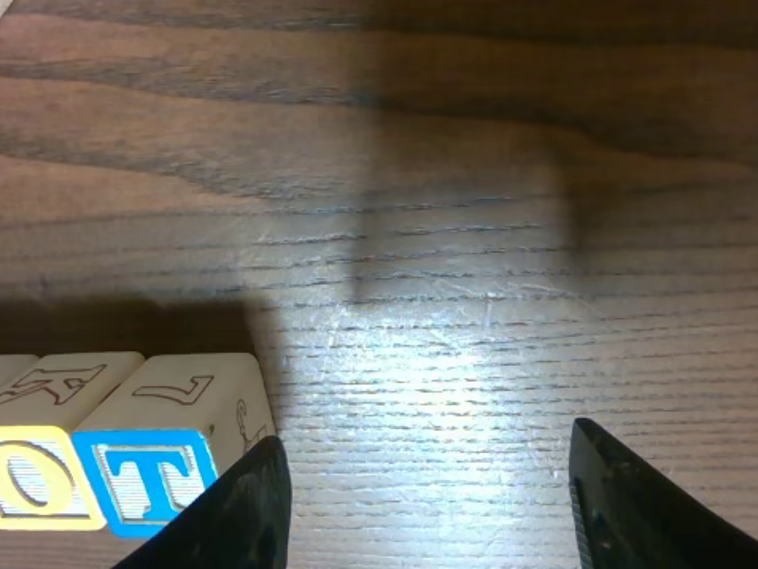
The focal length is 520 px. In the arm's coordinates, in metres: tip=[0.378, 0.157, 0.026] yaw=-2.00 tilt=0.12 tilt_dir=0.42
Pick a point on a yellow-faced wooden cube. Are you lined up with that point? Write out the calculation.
Yellow-faced wooden cube: at (8, 437)
Going straight down, the gripper lands at: (428, 375)
Error right in the image ~ -0.087 m
Error up in the image ~ -0.004 m
Image right, in the arm's axes = (cos(yaw), sin(yaw)) = (cos(-2.00), sin(-2.00)) = (-0.416, -0.909)
Image up, in the arm's axes = (-sin(yaw), cos(yaw)) = (0.909, -0.416)
Move = error right * image right + error up * image up = -0.087 * (-0.416, -0.909) + (-0.004) * (0.909, -0.416) = (0.033, 0.081) m
Goal = tip + move = (0.378, 0.157) + (0.033, 0.081) = (0.411, 0.238) m
Length of the move = sqrt(0.033**2 + 0.081**2) = 0.087 m
Lined up (within 0.02 m)? 0.087 >= 0.02, so no
